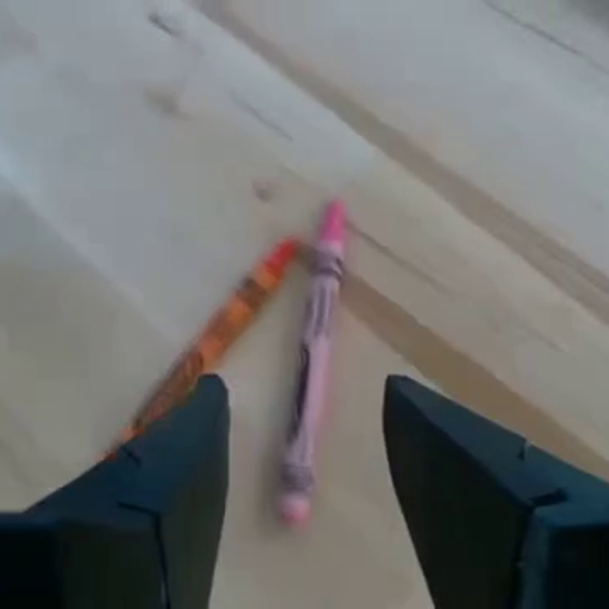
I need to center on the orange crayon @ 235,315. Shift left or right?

left

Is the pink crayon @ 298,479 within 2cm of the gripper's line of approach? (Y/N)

N

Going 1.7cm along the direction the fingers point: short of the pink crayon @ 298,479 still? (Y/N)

Y

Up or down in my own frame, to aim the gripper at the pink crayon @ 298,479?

down

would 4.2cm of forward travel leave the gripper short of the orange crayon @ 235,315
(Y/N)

Y

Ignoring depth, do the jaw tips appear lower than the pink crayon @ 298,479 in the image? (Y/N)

N

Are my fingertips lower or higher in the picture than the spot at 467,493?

higher

